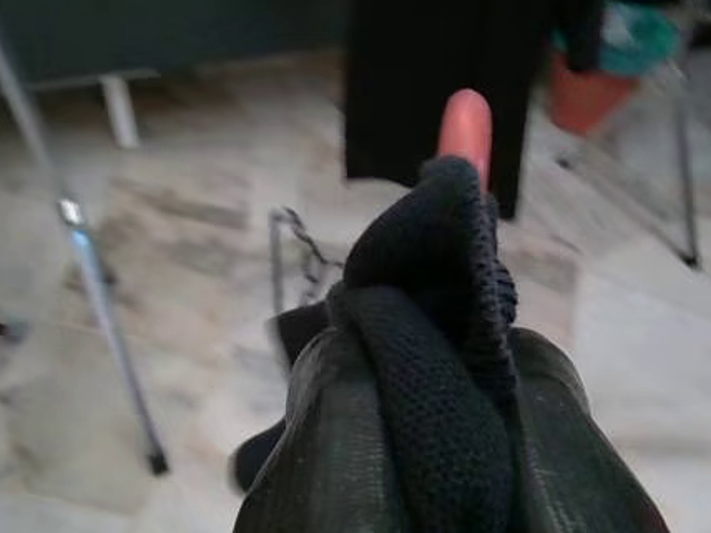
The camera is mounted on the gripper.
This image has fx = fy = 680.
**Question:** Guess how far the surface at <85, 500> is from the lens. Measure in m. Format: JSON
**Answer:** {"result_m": 0.90}

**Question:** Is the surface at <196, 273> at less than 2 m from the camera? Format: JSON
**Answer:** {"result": true}

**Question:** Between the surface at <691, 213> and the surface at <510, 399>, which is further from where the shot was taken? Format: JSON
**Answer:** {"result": "surface at <691, 213>"}

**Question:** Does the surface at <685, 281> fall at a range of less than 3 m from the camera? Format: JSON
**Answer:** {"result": true}

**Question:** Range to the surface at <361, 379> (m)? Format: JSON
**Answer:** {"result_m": 0.07}

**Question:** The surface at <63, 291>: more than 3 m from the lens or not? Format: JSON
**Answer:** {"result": false}

